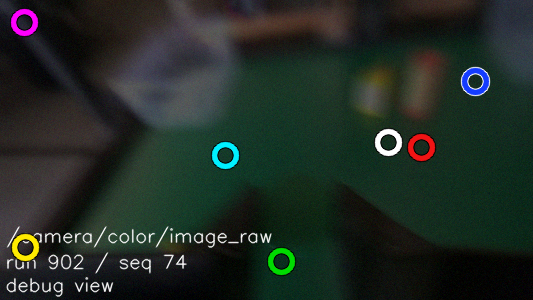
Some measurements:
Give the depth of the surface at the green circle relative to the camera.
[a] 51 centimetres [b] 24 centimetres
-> [b]
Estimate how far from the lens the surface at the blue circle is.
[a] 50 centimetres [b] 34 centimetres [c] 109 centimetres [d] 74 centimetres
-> [b]
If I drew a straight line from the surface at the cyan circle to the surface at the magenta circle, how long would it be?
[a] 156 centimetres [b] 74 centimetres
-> [a]
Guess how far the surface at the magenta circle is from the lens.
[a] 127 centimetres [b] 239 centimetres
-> [a]
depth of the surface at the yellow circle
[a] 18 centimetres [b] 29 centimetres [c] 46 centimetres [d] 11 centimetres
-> [b]
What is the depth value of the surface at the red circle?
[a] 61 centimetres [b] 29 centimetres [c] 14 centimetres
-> [b]
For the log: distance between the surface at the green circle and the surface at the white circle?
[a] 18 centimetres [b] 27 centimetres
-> [a]
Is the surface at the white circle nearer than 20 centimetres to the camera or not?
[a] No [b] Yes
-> [a]
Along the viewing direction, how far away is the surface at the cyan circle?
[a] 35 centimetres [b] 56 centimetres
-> [a]
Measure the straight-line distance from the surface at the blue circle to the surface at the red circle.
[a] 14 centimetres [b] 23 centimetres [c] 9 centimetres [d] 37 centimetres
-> [a]
